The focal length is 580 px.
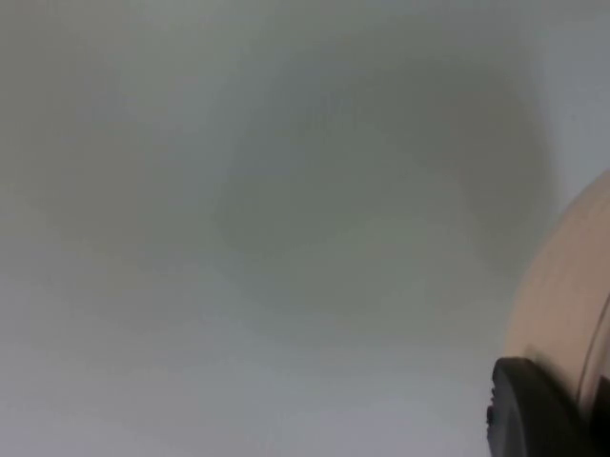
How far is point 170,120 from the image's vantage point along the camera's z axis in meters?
0.222

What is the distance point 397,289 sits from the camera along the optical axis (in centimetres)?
24.6

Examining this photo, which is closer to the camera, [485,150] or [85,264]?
[85,264]

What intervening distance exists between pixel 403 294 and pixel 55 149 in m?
0.147

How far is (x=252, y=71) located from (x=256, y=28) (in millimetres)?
17

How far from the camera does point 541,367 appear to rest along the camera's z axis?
0.370 ft

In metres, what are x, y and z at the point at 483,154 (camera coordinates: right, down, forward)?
(0.074, -0.036, 0.249)

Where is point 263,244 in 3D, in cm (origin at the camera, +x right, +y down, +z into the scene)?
(-1.8, 0.2, 23.3)

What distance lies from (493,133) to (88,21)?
0.166 meters

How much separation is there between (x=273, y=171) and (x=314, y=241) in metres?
0.033

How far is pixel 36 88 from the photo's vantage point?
21.2 cm

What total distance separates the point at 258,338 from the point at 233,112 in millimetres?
90

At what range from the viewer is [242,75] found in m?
0.227

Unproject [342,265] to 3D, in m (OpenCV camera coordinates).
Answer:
(0.014, 0.011, 0.240)

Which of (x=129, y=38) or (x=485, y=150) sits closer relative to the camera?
(x=129, y=38)

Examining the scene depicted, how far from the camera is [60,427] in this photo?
0.221m

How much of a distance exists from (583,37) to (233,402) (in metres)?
0.216

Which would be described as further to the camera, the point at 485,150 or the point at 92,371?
the point at 485,150

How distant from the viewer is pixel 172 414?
22.9 cm

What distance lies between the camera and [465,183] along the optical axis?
0.248 meters

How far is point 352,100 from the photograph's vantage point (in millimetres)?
237
